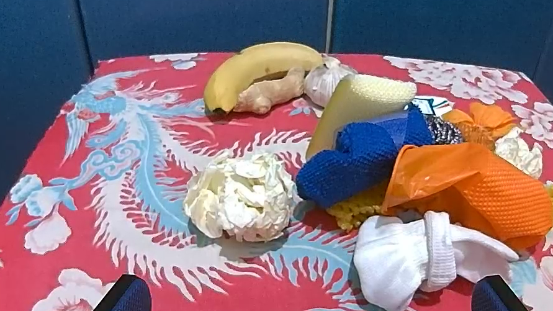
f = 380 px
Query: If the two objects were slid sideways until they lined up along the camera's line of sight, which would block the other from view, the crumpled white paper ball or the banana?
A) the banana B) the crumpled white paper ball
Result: B
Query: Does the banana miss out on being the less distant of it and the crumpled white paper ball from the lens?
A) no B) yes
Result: B
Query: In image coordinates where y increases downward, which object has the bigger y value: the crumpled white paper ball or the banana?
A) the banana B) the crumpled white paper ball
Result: B
